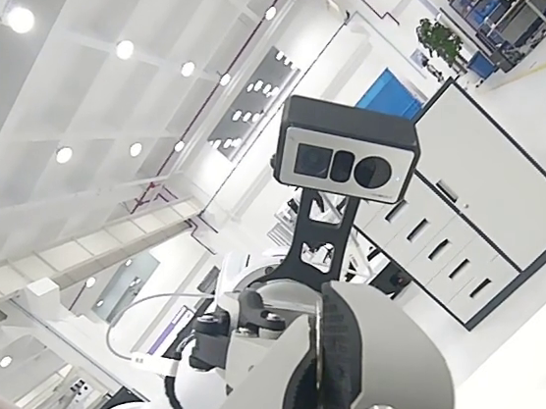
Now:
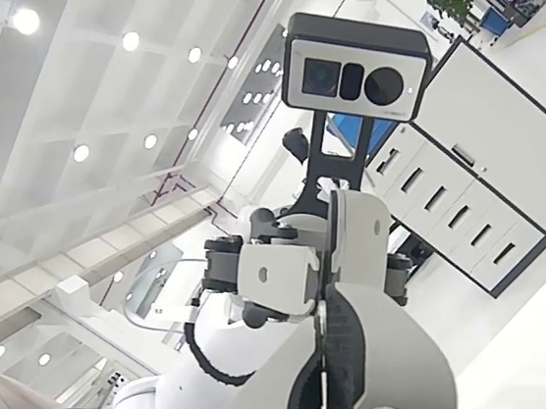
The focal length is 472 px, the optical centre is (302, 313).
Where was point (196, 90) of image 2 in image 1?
[187, 103]
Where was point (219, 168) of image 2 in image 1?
[203, 181]
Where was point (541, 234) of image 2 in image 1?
[516, 272]
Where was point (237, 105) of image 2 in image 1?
[226, 121]
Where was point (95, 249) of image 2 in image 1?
[69, 252]
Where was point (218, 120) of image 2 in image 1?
[206, 134]
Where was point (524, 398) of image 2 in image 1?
out of view
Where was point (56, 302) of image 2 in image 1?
[24, 303]
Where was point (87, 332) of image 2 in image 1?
[54, 337]
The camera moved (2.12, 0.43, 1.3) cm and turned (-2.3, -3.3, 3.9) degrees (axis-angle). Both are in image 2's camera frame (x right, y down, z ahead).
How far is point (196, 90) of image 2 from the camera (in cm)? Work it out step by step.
Same point in image 1: (187, 103)
Lens distortion: small
Corrected for the turn = (187, 103) rotated by (2.3, 3.3, -3.9) degrees = (199, 90)
Shift in x = 199 − 196 = 3 px, too small to triangulate
Estimated depth ≈ 564.5 cm
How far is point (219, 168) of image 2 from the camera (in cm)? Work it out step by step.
Same point in image 1: (203, 181)
Lens distortion: small
Corrected for the turn = (203, 181) rotated by (2.3, 3.3, -3.9) degrees = (221, 168)
Shift in x = 221 − 219 = 2 px, too small to triangulate
Estimated depth ≈ 578.6 cm
